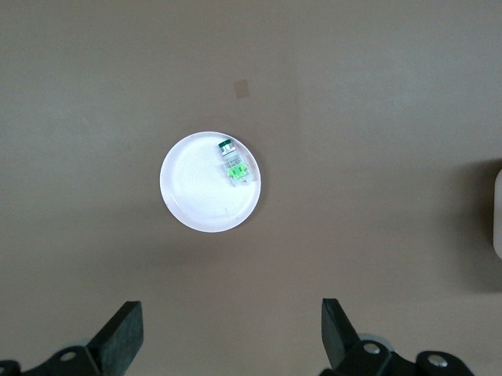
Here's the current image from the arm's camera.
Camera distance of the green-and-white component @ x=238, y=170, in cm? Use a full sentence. The green-and-white component @ x=238, y=170 appears at a camera distance of 53.3 cm.
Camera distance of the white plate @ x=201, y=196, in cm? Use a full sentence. The white plate @ x=201, y=196 appears at a camera distance of 57.0 cm.
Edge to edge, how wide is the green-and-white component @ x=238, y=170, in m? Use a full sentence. A gripper closing on the green-and-white component @ x=238, y=170 needs an opening of about 0.036 m.
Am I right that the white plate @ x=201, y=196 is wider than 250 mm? No
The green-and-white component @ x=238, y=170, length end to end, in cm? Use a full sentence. The longest side of the green-and-white component @ x=238, y=170 is approximately 7.8 cm.
